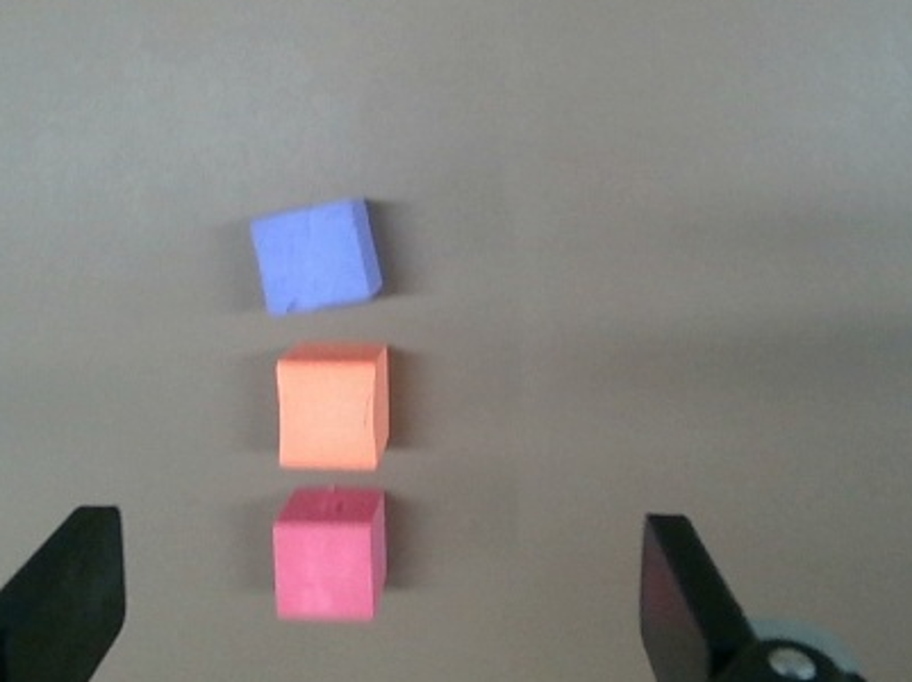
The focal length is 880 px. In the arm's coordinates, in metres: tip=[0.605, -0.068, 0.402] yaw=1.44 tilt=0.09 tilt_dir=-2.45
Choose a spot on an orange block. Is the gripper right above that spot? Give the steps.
Orange block: at (335, 403)
Going straight down, the gripper lands at: (466, 308)
Offset right in the image ~ -0.077 m
Offset up in the image ~ -0.049 m
Image right, in the arm's axes = (cos(yaw), sin(yaw)) = (cos(1.44), sin(1.44)) = (0.130, 0.991)
Image up, in the arm's axes = (-sin(yaw), cos(yaw)) = (-0.991, 0.130)
Move = offset right * image right + offset up * image up = -0.077 * (0.130, 0.991) + (-0.049) * (-0.991, 0.130) = (0.039, -0.083) m
Target = tip + move = (0.605, -0.068) + (0.039, -0.083) = (0.644, -0.151) m
Distance to move = sqrt(0.039**2 + (-0.083)**2) = 0.092 m
Lined up (within 0.02 m)? 0.092 >= 0.02, so no
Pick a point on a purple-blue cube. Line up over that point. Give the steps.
Purple-blue cube: at (314, 255)
Going straight down, the gripper lands at: (466, 308)
Offset right in the image ~ -0.086 m
Offset up in the image ~ 0.039 m
Image right, in the arm's axes = (cos(yaw), sin(yaw)) = (cos(1.44), sin(1.44)) = (0.130, 0.991)
Image up, in the arm's axes = (-sin(yaw), cos(yaw)) = (-0.991, 0.130)
Move = offset right * image right + offset up * image up = -0.086 * (0.130, 0.991) + 0.039 * (-0.991, 0.130) = (-0.050, -0.080) m
Target = tip + move = (0.605, -0.068) + (-0.050, -0.080) = (0.555, -0.148) m
Distance to move = sqrt((-0.050)**2 + (-0.080)**2) = 0.094 m
Lined up before moving (within 0.02 m)? 0.094 >= 0.02, so no
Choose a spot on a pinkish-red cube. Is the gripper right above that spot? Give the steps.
Pinkish-red cube: at (330, 553)
Going straight down, the gripper lands at: (466, 308)
Offset right in the image ~ -0.083 m
Offset up in the image ~ -0.141 m
Image right, in the arm's axes = (cos(yaw), sin(yaw)) = (cos(1.44), sin(1.44)) = (0.130, 0.991)
Image up, in the arm's axes = (-sin(yaw), cos(yaw)) = (-0.991, 0.130)
Move = offset right * image right + offset up * image up = -0.083 * (0.130, 0.991) + (-0.141) * (-0.991, 0.130) = (0.129, -0.101) m
Target = tip + move = (0.605, -0.068) + (0.129, -0.101) = (0.734, -0.169) m
Distance to move = sqrt(0.129**2 + (-0.101)**2) = 0.164 m
Lined up (within 0.02 m)? 0.164 >= 0.02, so no
